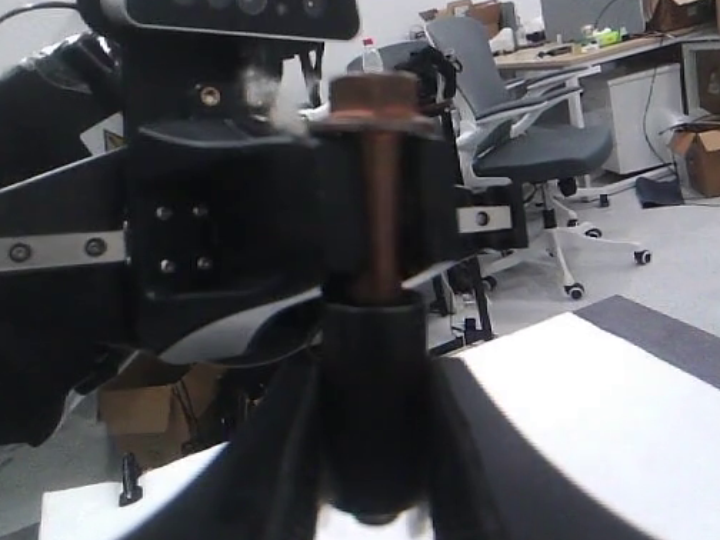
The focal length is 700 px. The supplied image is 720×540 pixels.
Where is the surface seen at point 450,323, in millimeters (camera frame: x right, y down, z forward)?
(328, 193, 2546)

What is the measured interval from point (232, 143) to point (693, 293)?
248.3 cm

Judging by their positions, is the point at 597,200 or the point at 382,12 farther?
the point at 382,12

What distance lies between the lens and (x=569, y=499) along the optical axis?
0.255 ft

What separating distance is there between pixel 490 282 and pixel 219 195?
2.747 metres

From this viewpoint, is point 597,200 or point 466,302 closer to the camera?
point 466,302

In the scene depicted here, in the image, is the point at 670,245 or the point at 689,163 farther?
the point at 689,163

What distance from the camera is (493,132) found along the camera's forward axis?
2.642 meters

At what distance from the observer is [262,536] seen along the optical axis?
70mm

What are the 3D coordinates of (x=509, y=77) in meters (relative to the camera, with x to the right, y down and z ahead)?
(0.788, -1.013, 3.622)

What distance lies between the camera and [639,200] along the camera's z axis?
334.0 centimetres

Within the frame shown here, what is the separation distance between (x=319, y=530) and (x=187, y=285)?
1.551 ft

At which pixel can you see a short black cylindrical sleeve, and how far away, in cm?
(375,397), 10.8 cm

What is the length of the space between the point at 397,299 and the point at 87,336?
0.309 feet

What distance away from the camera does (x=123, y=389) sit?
213.2 cm

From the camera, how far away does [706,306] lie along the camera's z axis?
224.8cm

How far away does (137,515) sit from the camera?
2.169ft

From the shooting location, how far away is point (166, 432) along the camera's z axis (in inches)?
80.67
